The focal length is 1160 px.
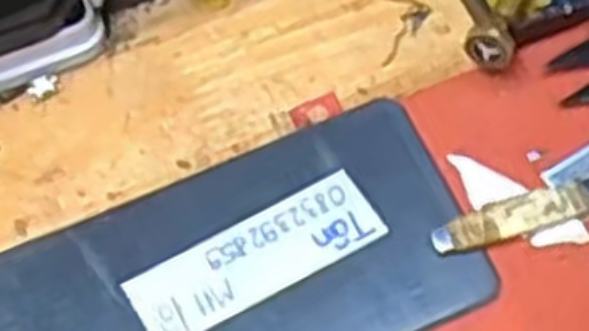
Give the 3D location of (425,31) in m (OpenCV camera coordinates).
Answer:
(0.040, -0.041, 0.361)

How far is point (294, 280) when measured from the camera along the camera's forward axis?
317 millimetres

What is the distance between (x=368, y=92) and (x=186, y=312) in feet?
0.294

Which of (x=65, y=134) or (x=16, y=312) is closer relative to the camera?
(x=16, y=312)

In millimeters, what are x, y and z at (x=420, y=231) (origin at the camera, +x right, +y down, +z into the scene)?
(35, 18, 321)

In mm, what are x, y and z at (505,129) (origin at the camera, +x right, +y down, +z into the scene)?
(61, -10, 337)

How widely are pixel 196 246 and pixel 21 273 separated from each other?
0.048 meters

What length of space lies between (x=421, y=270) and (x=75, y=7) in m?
0.130

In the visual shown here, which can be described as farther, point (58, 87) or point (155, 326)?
point (58, 87)

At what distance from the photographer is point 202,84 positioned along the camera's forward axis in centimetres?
35.5

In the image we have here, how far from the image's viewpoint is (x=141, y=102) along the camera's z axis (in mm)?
354

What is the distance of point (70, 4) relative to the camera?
34.9 cm

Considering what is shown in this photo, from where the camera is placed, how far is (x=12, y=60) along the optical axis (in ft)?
1.145

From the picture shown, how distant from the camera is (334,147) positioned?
0.336 m

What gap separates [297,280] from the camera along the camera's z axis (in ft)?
1.040

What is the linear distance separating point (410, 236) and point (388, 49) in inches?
2.65

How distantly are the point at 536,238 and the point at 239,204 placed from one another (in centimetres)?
8.3

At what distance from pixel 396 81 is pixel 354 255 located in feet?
0.205

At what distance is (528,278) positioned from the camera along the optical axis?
1.033 feet

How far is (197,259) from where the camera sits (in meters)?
0.321

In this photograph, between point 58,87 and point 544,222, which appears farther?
point 58,87
